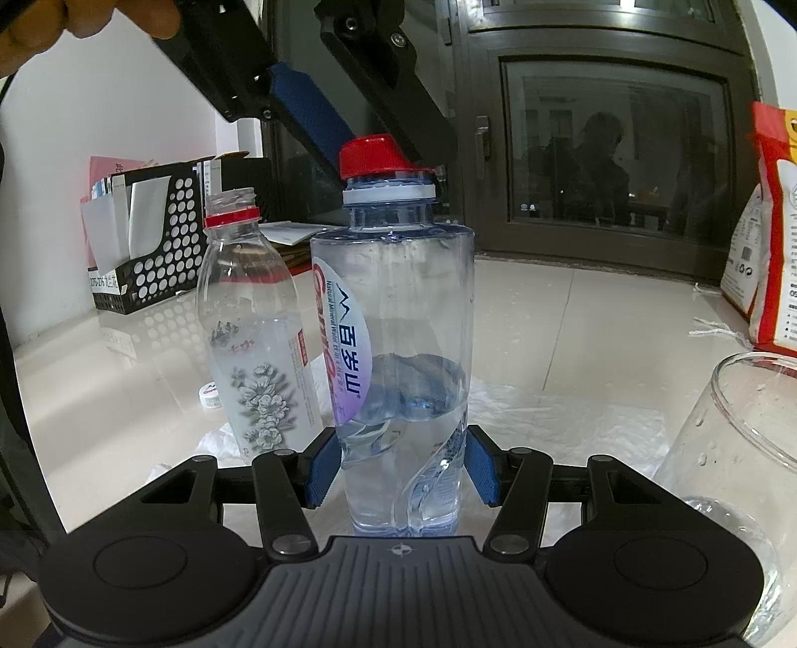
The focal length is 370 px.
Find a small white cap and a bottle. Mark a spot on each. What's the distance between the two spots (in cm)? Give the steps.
Small white cap: at (208, 404), depth ≈ 30.1 cm
Bottle: at (391, 277), depth ≈ 10.3 cm
Difference in the image plane ≈ 18.6 cm
Depth difference = 30.1 − 10.3 = 19.8 cm
Straight-line distance = √(difference in the image plane² + depth difference²) = √(18.6² + 19.8²) = 27.2 cm
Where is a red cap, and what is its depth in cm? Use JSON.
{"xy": [372, 154], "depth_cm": 9.7}
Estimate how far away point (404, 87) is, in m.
0.082
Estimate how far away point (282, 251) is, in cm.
82.1
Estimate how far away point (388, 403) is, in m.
0.119
